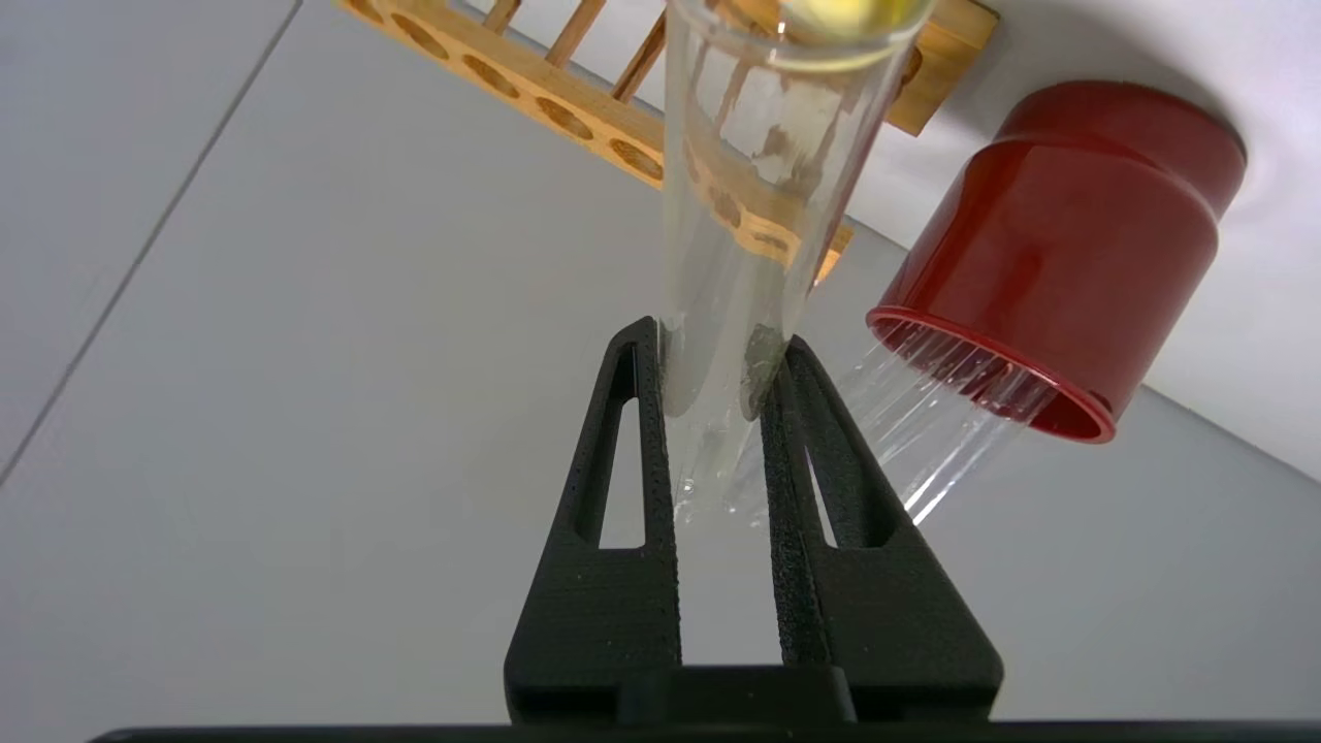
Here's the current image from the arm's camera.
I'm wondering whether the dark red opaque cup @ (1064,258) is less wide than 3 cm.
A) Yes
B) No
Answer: B)
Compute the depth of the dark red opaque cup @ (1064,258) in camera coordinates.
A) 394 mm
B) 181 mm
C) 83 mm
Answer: B)
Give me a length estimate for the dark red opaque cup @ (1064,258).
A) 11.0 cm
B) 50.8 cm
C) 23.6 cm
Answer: A)
